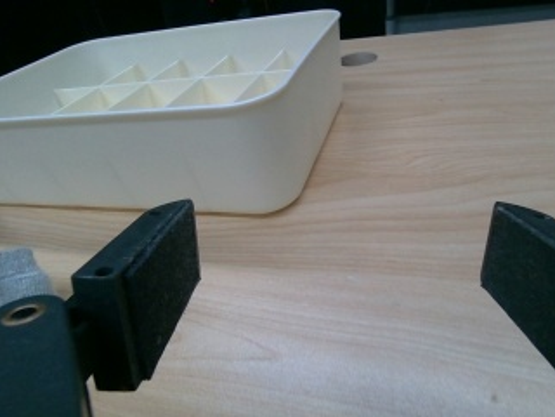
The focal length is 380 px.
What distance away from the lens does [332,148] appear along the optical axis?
28.7 centimetres

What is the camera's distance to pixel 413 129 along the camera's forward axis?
28.4 centimetres

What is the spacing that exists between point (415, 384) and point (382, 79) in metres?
0.313

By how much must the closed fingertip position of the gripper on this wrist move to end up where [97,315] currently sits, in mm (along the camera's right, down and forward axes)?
(-49, 10, -44)

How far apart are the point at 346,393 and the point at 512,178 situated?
6.40 inches

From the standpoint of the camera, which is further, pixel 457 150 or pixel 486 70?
pixel 486 70

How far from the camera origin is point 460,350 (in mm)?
143

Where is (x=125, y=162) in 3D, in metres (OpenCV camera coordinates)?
(-0.092, -0.028, 0.237)

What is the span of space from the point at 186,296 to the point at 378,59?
15.70 inches

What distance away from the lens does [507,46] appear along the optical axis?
0.380 m

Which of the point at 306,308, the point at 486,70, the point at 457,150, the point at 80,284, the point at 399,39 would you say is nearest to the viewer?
the point at 80,284

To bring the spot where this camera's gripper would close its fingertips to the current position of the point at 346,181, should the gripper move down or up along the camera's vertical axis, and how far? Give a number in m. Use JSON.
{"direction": "up", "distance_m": 0.027}

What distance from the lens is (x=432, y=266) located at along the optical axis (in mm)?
178

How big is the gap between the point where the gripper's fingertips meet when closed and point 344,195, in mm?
130

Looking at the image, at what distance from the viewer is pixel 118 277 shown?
0.067m

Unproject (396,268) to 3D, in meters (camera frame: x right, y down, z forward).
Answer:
(0.059, 0.030, 0.183)

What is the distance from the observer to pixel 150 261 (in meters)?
0.076

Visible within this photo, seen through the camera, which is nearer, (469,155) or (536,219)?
(536,219)

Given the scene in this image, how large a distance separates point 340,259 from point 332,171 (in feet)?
0.281

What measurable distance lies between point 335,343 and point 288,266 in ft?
0.174

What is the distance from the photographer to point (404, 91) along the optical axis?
1.120ft

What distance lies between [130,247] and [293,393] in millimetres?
102

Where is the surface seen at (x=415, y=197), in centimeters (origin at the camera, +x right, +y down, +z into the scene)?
(8.3, -0.7, 22.1)

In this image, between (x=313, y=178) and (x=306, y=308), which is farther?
(x=313, y=178)

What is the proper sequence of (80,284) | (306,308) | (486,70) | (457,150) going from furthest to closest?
1. (486,70)
2. (457,150)
3. (306,308)
4. (80,284)

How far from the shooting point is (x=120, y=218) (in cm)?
27.3

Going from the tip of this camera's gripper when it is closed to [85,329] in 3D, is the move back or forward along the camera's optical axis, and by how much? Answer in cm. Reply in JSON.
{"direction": "back", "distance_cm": 4.5}
